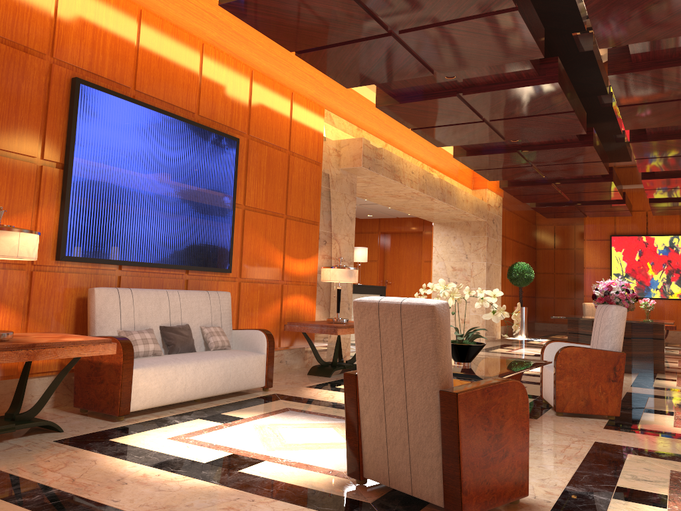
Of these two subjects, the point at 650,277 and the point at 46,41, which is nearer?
the point at 46,41

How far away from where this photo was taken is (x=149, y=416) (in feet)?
14.4

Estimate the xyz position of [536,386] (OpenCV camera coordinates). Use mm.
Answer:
(2223, 1759, 6690)

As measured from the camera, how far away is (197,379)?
4792mm

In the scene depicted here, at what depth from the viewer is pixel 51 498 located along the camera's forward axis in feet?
8.71

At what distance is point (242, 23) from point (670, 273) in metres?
13.8

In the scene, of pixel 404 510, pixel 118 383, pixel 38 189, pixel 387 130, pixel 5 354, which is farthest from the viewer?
pixel 387 130

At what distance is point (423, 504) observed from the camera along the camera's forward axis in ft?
9.10

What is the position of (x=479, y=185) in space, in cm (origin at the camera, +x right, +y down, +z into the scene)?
(324, -108, 1371)

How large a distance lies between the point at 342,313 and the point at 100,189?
14.4 feet

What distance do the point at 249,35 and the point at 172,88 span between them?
147 cm

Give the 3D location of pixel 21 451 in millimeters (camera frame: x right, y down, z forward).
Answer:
(-1821, 1253, 3366)

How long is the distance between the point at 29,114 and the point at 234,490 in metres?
3.16

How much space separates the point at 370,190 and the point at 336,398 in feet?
17.2

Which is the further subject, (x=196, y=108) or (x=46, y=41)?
(x=196, y=108)

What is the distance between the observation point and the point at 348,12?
488 centimetres

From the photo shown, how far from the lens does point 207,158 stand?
19.5ft

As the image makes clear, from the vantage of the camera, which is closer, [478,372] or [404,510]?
[404,510]

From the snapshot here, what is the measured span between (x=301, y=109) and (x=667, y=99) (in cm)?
427

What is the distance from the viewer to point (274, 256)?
699 centimetres

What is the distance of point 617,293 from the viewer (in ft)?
29.3

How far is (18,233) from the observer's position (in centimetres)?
346

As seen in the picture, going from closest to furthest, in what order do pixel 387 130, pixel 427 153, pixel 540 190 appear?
pixel 387 130 < pixel 427 153 < pixel 540 190
